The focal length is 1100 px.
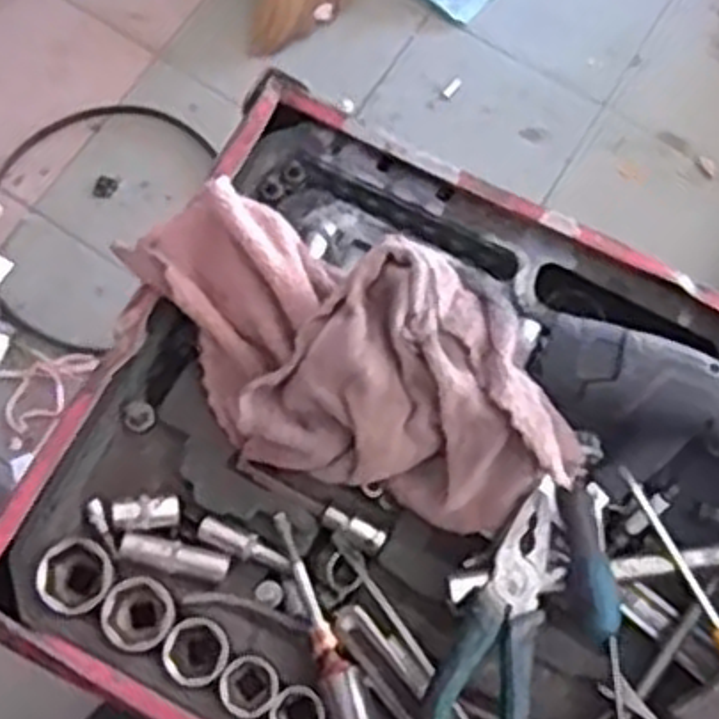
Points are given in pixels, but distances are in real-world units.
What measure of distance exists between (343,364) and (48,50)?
4.000 feet

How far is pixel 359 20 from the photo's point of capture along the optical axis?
5.322ft

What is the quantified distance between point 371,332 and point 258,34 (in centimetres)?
108.0

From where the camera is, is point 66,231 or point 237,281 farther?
point 66,231

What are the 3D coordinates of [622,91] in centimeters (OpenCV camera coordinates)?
(39.3, -40.2, 163.0)

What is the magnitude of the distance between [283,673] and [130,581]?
102 millimetres

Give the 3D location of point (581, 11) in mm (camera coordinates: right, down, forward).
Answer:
(344, -539, 1672)

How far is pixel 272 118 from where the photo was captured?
71.5 centimetres

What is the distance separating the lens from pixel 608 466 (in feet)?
2.19

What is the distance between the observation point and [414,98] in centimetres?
159.7

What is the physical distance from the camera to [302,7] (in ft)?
5.23

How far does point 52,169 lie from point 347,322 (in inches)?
42.36

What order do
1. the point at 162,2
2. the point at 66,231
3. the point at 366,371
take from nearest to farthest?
the point at 366,371
the point at 66,231
the point at 162,2

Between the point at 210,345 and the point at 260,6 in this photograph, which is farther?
the point at 260,6

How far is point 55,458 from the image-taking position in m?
0.65

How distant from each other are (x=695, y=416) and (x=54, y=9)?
4.305 feet

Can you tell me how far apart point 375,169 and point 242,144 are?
9.0 cm

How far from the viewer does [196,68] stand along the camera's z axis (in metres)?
1.61

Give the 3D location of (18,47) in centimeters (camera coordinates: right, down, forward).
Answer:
(-52.1, -47.6, 163.2)

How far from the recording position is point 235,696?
64.9 cm

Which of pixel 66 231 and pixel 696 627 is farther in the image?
pixel 66 231

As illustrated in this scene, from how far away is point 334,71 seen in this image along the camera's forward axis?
1.60 meters

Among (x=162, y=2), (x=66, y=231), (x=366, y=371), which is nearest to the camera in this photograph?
(x=366, y=371)
